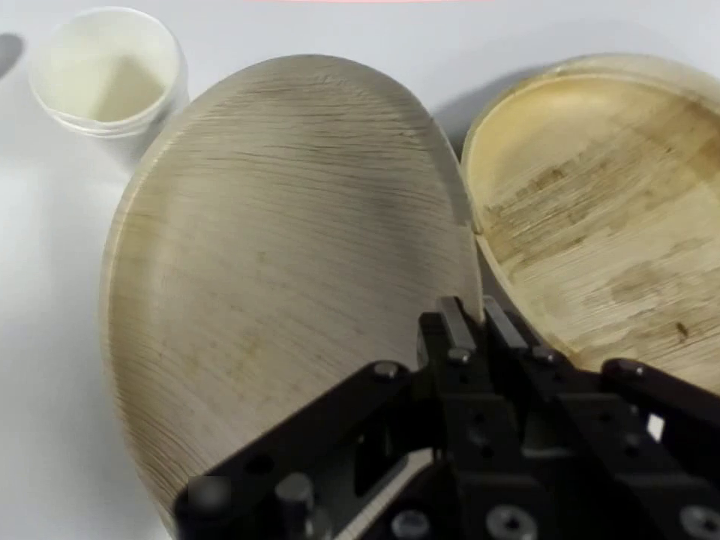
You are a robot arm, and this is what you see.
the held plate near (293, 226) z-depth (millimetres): 214
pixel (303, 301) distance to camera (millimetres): 211
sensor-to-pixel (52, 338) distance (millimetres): 327
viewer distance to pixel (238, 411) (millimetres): 216
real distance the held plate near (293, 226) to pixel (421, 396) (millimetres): 113
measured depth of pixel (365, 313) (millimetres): 196
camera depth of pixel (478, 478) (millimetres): 79
